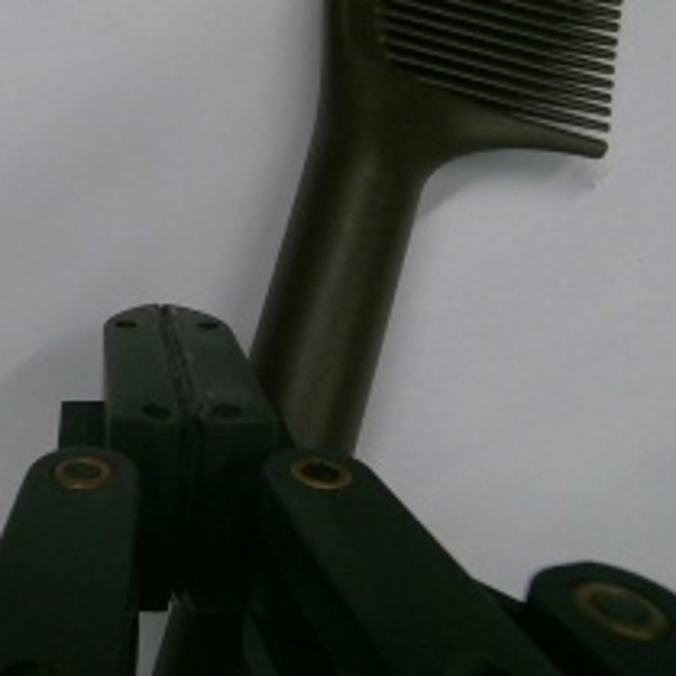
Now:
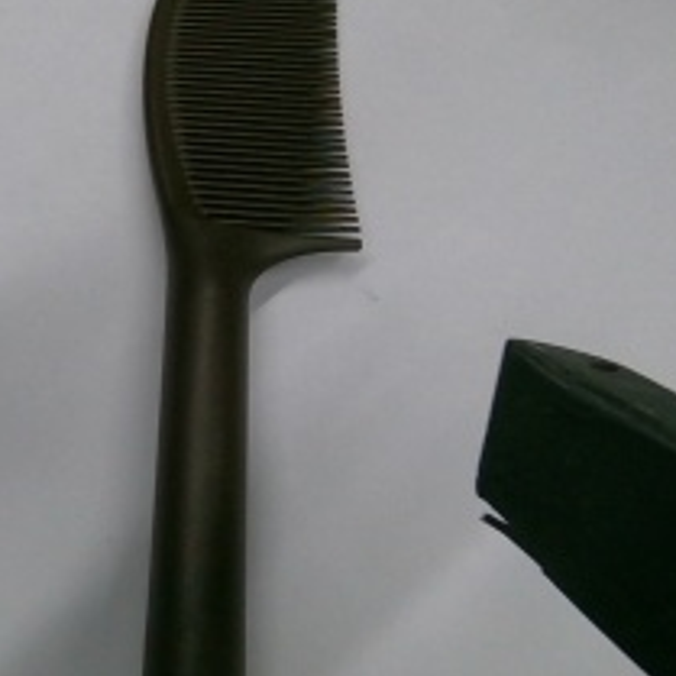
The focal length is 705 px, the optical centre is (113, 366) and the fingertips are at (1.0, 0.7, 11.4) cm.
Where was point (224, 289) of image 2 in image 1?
[391, 174]
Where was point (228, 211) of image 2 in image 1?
[423, 64]
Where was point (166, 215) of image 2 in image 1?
[331, 48]
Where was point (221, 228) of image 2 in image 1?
[409, 83]
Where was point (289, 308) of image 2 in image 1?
[472, 223]
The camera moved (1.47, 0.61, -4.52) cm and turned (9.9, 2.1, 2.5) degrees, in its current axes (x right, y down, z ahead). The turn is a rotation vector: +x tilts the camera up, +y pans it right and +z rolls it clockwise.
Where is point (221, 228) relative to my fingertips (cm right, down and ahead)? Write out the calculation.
In image 1: (409, 83)
Lens distortion: small
Without the rotation = (409, 83) rotated by (-9.9, -2.1, -2.5) degrees = (355, 208)
Disparity in x = 355 - 221 = 134 px
Pixels from centre = 355 - 113 = 242 px
Depth = (focal length · move right - pixels from centre · move ahead) / disparity = (705 · 1.47 - 242 · (-4.52)) / 134 = (1036.35 - (-1093.84)) / 134 = 2130.19 / 134 = 15.9 cm
Right of the camera = (x - centre x) · depth / focal length = (221 - 113) · 15.9 / 705 = 2.4 cm
Down from the camera = (y - centre y) · depth / focal length = (228 - 366) · 15.9 / 705 = -3.1 cm
Offset = (right, down, depth) - fingertips = (2.4, -3.1, 15.9) - (1.0, 0.7, 11.4) = (1.4, -3.8, 4.5) cm
If I closed now, would that point be between the fingertips? no
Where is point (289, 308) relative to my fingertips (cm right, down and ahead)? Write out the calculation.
In image 1: (472, 223)
Lens distortion: small
Without the rotation = (472, 223) rotated by (-9.9, -2.1, -2.5) degrees = (429, 334)
Disparity in x = 429 - 289 = 140 px
Pixels from centre = 429 - 113 = 316 px
Depth = (focal length · move right - pixels from centre · move ahead) / disparity = (705 · 1.47 - 316 · (-4.52)) / 140 = (1036.35 - (-1428.32)) / 140 = 2464.67 / 140 = 17.6 cm
Right of the camera = (x - centre x) · depth / focal length = (289 - 113) · 17.6 / 705 = 4.4 cm
Down from the camera = (y - centre y) · depth / focal length = (308 - 366) · 17.6 / 705 = -1.4 cm
Offset = (right, down, depth) - fingertips = (4.4, -1.4, 17.6) - (1.0, 0.7, 11.4) = (3.4, -2.1, 6.2) cm
If I closed now, would that point be between the fingertips? no
